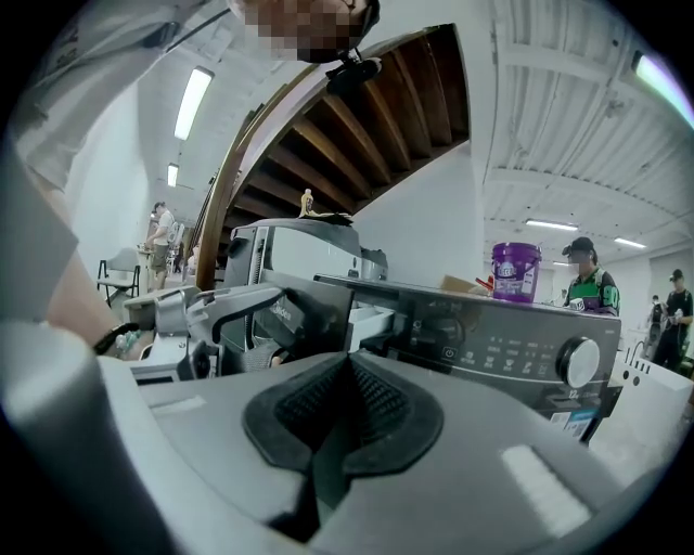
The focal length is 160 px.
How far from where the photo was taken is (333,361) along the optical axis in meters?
0.095

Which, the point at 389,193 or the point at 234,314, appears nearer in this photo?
the point at 234,314

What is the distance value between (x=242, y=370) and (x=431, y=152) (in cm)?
213.6

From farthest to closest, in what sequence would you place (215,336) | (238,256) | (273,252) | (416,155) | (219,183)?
(416,155) → (219,183) → (238,256) → (273,252) → (215,336)

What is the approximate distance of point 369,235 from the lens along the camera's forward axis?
1842 mm

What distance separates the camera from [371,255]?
1328 mm

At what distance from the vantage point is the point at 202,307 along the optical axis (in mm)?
115

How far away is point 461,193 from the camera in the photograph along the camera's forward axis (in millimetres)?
1391

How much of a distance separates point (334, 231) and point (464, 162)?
1799 millimetres

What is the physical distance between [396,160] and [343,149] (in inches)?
23.31

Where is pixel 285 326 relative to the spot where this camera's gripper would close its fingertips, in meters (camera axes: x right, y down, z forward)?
(-0.069, 0.010, 0.071)

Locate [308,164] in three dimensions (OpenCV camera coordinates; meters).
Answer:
(-0.368, -0.944, 1.253)

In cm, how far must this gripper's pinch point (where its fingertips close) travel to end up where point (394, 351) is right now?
15.4

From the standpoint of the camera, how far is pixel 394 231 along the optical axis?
1.701m

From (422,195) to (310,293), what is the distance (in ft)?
6.005

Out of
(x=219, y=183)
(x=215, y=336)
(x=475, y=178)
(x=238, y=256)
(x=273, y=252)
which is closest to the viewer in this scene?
(x=215, y=336)

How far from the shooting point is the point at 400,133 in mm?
1225

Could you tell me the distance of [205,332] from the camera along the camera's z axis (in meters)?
0.111

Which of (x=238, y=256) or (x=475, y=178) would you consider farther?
(x=475, y=178)

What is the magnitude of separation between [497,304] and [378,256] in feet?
4.002

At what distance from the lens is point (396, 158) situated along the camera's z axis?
144.0cm

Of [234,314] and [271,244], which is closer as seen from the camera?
[234,314]

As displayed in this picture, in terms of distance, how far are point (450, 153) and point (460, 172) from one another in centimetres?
27.4

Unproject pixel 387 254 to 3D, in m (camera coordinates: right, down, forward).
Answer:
(0.394, -0.196, 1.720)

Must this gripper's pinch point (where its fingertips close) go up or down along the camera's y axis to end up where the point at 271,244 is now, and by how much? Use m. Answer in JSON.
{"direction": "up", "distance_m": 0.167}

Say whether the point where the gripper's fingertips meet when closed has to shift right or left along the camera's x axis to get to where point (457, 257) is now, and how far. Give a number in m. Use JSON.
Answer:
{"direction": "right", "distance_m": 1.015}

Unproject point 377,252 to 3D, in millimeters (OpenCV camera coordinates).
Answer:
(235, -178, 1399)
